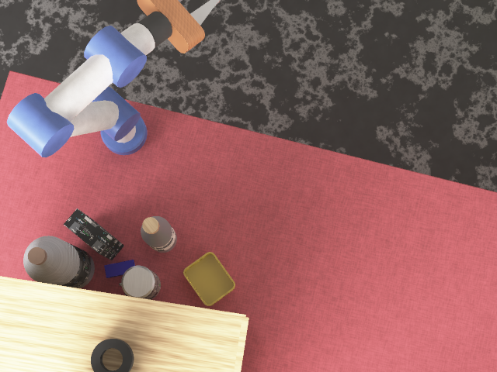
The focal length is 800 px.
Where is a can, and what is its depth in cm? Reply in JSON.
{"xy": [140, 283], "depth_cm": 158.1}
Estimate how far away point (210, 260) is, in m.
1.709
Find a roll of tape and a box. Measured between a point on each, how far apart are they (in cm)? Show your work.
Roll of tape: pixel (107, 346), depth ~ 113.1 cm
Box: pixel (93, 235), depth ~ 156.1 cm
Offset across the image ~ 16.5 cm
Depth offset = 156.1 - 113.1 = 43.0 cm
Distance = sqrt(offset across the image**2 + depth offset**2) = sqrt(16.5**2 + 43.0**2) = 46.1 cm
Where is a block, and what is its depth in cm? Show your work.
Position in the image: (118, 268)
Edge pixels: (105, 271), (133, 266)
Apparent size = sqrt((133 - 105)**2 + (271 - 266)**2) = 28 px
Physical size ~ 6.0 cm
Distance from the camera = focal length * physical size / apparent size = 800 * 6.0 / 28 = 171.4 cm
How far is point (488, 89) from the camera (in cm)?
258.1
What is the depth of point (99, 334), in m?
1.153
